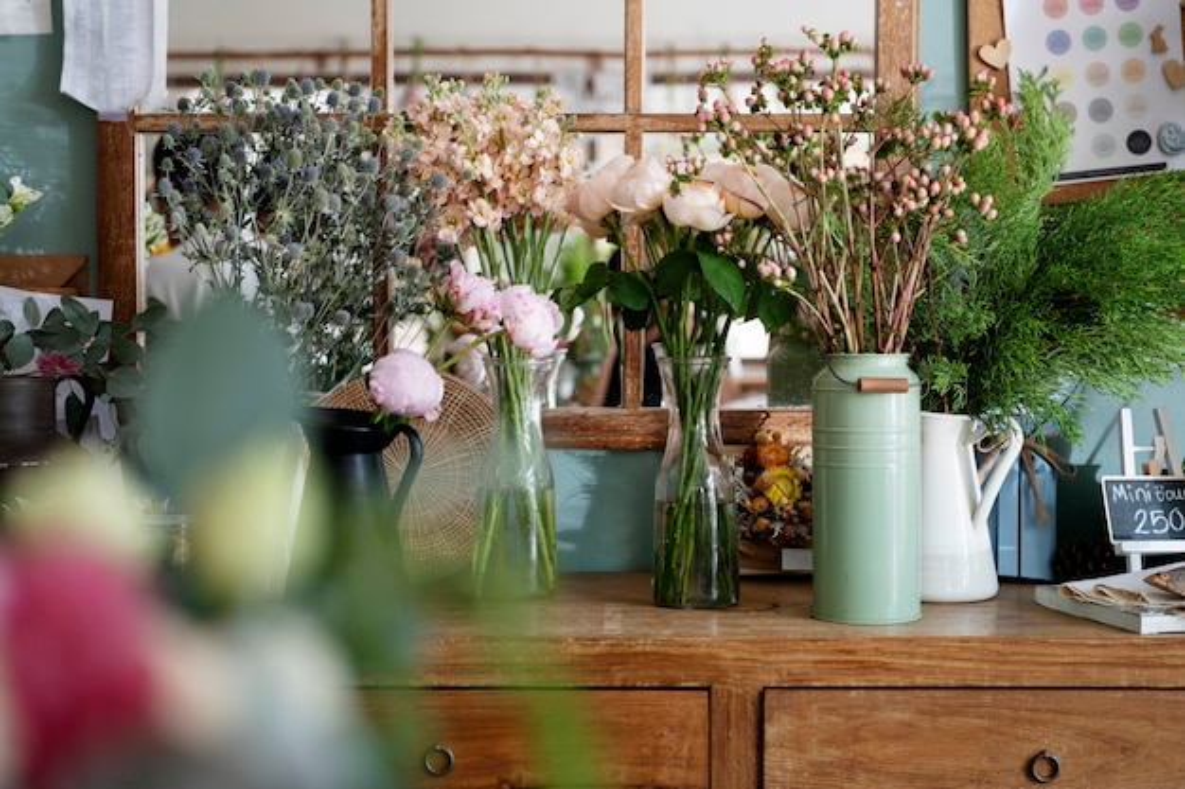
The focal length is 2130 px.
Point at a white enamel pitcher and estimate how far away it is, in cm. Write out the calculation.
Pixel: (958, 508)
Edges: (956, 600), (962, 415)
Size in the image = sqrt((962 - 956)^2 + (600 - 415)^2) = 185 px
Physical size: about 20.8 cm
Distance from the camera = focal length * physical size / size in the image = 2130 * 20.8 / 185 = 239.5 cm
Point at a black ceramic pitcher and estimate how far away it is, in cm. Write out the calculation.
Pixel: (360, 460)
Edges: (315, 407), (402, 511)
Size in the image = sqrt((402 - 315)^2 + (511 - 407)^2) = 136 px
Physical size: about 13.5 cm
Distance from the camera = focal length * physical size / size in the image = 2130 * 13.5 / 136 = 211.4 cm
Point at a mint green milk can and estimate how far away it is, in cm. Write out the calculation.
Pixel: (867, 490)
Edges: (866, 354), (867, 623)
Size in the image = sqrt((867 - 866)^2 + (623 - 354)^2) = 269 px
Physical size: about 28.5 cm
Distance from the camera = focal length * physical size / size in the image = 2130 * 28.5 / 269 = 225.7 cm
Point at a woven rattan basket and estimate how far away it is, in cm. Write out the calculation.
Pixel: (436, 477)
Edges: (445, 375), (445, 576)
Size in the image = 576 - 375 = 201 px
Physical size: about 23.8 cm
Distance from the camera = focal length * physical size / size in the image = 2130 * 23.8 / 201 = 252.2 cm
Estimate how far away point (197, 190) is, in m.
2.434
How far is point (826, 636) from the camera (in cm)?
217.6
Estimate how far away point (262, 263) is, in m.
2.385
